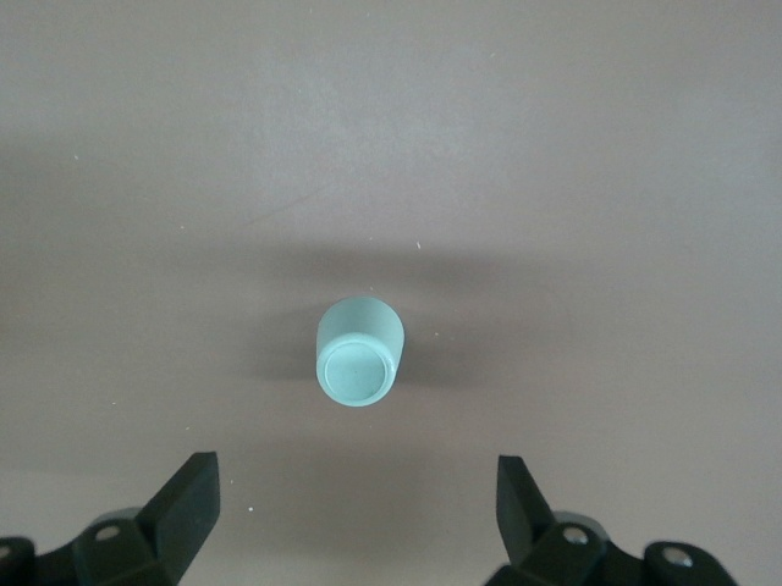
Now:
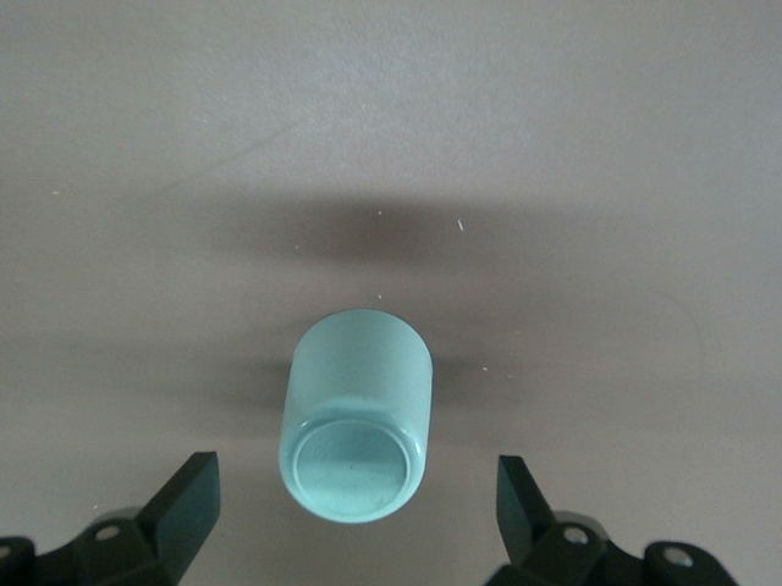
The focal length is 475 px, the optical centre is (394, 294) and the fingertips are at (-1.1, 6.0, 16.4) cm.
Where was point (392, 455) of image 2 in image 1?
[376, 363]
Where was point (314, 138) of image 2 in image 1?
[337, 196]
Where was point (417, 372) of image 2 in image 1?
[394, 332]
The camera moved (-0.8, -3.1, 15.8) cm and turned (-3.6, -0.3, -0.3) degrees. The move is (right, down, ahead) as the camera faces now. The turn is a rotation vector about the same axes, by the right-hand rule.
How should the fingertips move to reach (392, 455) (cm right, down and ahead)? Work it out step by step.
In image 1: (376, 363)
Lens distortion: small
With the camera's turn undone = (376, 363) rotated by (3.6, 0.3, 0.3) degrees = (378, 333)
Disparity in y = 333 − 455 = -122 px
Pixels from centre = 333 − 294 = 39 px
Depth = (focal length × move down − pixels from centre × move ahead) ÷ disparity = (475 × (-3.1) − 39 × 15.8) ÷ (-122) = (-1472.5 − 616.2) ÷ (-122) = -2088.7 ÷ (-122) = 17.1 cm
Right of the camera = (x − centre x) × depth ÷ focal length = (392 − 394) × 17.1 ÷ 475 = -0.1 cm
Down from the camera = (y − centre y) × depth ÷ focal length = (455 − 294) × 17.1 ÷ 475 = 5.8 cm
Offset = (right, down, depth) − fingertips = (-0.1, 5.8, 17.1) − (-1.1, 6.0, 16.4) = (1.0, -0.2, 0.7) cm
If I closed now, would that point be between the fingertips? maybe
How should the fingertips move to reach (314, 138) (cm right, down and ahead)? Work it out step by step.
In image 1: (337, 196)
Lens distortion: small
With the camera's turn undone = (337, 196) rotated by (3.6, 0.3, 0.3) degrees = (339, 164)
Disparity in y = 164 − 138 = 26 px
Pixels from centre = 164 − 294 = -130 px
Depth = (focal length × move down − pixels from centre × move ahead) ÷ disparity = (475 × (-3.1) − (-130) × 15.8) ÷ 26 = (-1472.5 − (-2054)) ÷ 26 = 581.5 ÷ 26 = 22.4 cm
Right of the camera = (x − centre x) × depth ÷ focal length = (314 − 394) × 22.4 ÷ 475 = -3.8 cm
Down from the camera = (y − centre y) × depth ÷ focal length = (138 − 294) × 22.4 ÷ 475 = -7.4 cm
Offset = (right, down, depth) − fingertips = (-3.8, -7.4, 22.4) − (-1.1, 6.0, 16.4) = (-2.7, -13.4, 6.0) cm
If I closed now, would that point be between the fingertips? no
